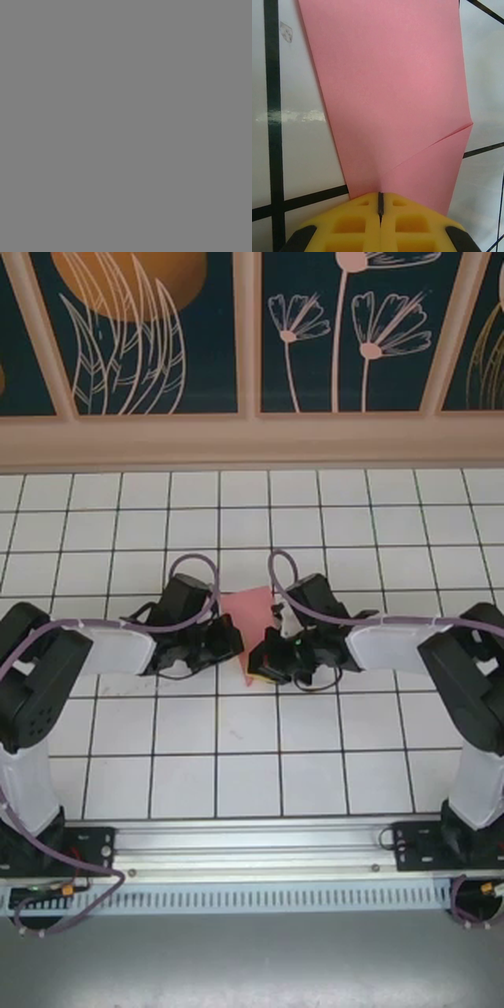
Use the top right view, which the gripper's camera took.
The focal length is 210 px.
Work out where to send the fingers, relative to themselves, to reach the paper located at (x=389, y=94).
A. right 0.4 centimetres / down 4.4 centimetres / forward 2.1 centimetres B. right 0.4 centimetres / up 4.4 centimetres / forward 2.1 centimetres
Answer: B. right 0.4 centimetres / up 4.4 centimetres / forward 2.1 centimetres
